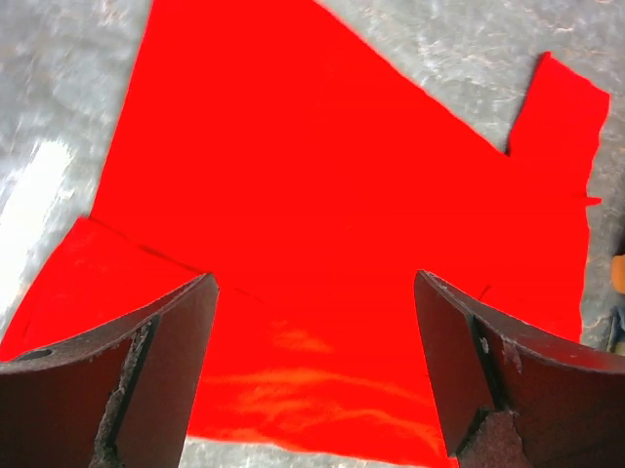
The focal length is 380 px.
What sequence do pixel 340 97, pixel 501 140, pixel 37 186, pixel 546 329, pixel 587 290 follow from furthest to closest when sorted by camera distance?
pixel 587 290 > pixel 546 329 > pixel 501 140 > pixel 340 97 > pixel 37 186

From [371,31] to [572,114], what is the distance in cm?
30.7

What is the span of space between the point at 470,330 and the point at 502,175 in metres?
0.386

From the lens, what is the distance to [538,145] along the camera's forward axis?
45.1 cm

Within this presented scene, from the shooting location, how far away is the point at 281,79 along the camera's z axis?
0.300m

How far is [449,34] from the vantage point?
372 millimetres

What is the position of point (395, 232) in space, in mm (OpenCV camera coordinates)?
(75, -3, 371)

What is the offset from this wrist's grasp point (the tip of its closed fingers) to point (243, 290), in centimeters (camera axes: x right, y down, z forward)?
(-5.8, 2.5, 15.8)

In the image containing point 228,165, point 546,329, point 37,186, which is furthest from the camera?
point 546,329

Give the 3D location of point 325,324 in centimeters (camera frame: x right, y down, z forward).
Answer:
(0.7, 8.0, 34.6)

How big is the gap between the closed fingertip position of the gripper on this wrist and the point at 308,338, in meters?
0.204

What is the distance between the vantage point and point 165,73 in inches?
10.27

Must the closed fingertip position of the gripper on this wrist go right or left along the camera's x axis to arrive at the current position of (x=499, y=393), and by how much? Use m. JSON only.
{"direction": "right", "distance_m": 0.040}

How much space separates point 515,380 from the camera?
0.073m

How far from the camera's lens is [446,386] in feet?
0.367

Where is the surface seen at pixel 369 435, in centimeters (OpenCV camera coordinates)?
(5.3, 20.6, 39.2)

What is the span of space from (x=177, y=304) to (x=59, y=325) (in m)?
0.196

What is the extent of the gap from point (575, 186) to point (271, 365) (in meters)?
0.449

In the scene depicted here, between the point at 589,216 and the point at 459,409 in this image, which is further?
the point at 589,216

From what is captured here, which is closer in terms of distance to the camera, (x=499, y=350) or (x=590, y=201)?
(x=499, y=350)

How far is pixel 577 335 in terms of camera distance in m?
0.543

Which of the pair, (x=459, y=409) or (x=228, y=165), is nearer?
(x=459, y=409)

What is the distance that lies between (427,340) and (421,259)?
0.876 feet

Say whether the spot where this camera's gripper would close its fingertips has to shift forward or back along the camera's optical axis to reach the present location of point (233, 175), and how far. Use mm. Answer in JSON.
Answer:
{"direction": "forward", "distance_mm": 144}

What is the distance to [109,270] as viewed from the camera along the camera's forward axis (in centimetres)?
26.0

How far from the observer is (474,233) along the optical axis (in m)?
0.421

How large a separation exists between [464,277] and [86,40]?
15.66 inches
